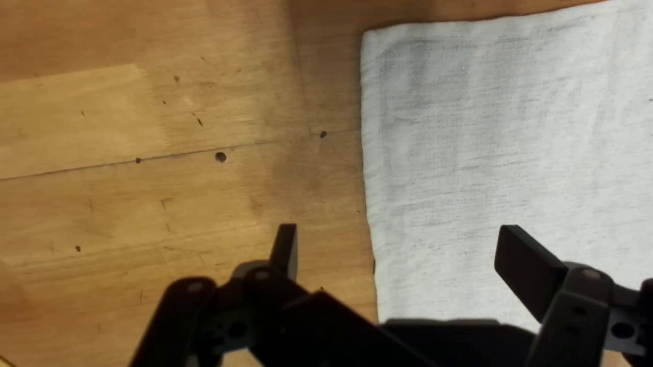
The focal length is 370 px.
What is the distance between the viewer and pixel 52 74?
0.944 feet

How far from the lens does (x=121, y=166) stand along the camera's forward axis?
32.1 cm

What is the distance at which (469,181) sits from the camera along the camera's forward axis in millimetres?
340

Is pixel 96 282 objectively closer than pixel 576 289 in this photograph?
No

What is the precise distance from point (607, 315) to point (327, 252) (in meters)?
0.286

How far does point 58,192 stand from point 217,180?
0.454 feet

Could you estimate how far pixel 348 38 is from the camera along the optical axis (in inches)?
11.26

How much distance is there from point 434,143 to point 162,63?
0.751 ft

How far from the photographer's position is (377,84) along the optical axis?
29.9 cm

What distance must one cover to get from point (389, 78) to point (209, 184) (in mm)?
179

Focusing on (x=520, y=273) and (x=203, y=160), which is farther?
(x=203, y=160)

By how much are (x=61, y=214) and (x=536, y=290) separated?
0.375 meters

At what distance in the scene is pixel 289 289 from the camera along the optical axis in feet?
0.353

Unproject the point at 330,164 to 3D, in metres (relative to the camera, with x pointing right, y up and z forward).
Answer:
(0.002, 0.018, 0.328)

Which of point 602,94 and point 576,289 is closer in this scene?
point 576,289

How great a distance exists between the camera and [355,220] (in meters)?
0.352

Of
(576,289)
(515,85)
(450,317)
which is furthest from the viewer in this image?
(450,317)

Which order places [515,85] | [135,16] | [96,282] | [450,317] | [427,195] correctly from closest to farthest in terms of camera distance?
[135,16], [515,85], [427,195], [96,282], [450,317]

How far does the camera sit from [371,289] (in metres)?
0.388

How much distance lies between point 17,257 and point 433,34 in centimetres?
42.1

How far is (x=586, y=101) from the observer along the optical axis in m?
0.313

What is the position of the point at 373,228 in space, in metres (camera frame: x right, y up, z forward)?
(0.043, -0.041, 0.356)

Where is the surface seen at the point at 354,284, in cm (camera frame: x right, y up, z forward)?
(2.7, -10.1, 38.3)
